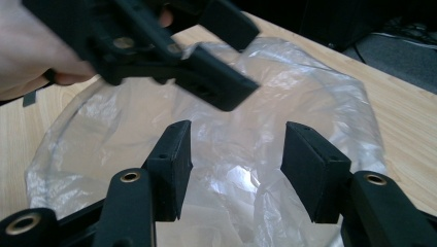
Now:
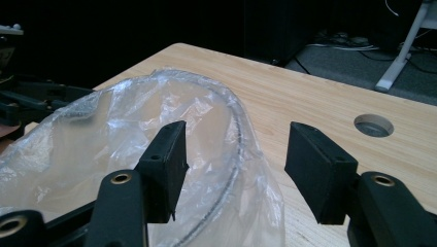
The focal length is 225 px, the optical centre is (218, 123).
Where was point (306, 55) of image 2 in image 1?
[368, 44]
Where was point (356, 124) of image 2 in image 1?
out of view
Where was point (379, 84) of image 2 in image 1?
out of view
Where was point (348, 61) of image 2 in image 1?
[419, 60]
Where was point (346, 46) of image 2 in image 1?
[421, 42]
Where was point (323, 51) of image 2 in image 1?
[389, 43]
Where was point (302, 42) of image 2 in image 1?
[367, 29]
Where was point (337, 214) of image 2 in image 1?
on the gripper
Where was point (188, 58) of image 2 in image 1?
hidden
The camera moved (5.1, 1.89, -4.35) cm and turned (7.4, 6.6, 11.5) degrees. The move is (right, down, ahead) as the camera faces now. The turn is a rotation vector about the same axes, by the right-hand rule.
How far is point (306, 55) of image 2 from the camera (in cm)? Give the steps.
Match in image 1: (368, 44)
Lens distortion: small
Corrected for the turn = (368, 44) rotated by (-7.4, -6.6, -11.5) degrees = (314, 56)
Parallax in x = 314 - 306 = 8 px, too small to triangulate
Estimated depth ≈ 176.7 cm
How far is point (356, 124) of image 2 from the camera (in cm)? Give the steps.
Match in image 1: out of view, so can't triangulate
Estimated depth ≈ 34.0 cm
